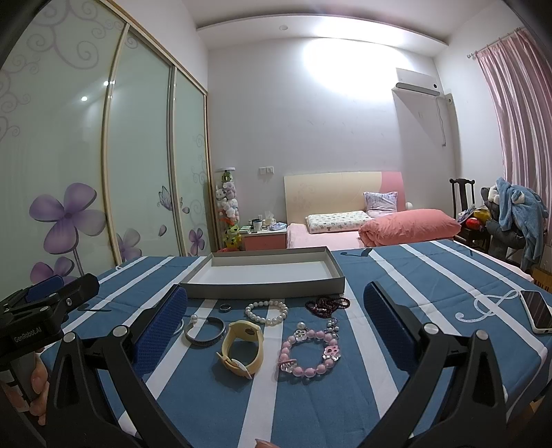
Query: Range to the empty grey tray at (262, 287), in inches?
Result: 14.7 in
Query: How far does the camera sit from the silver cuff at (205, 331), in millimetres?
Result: 285 mm
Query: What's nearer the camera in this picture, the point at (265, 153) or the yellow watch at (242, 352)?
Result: the yellow watch at (242, 352)
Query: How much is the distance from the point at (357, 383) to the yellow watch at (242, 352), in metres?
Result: 0.151 m
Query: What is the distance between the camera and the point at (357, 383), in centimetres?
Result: 16.8 cm
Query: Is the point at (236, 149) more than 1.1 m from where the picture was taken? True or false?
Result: true
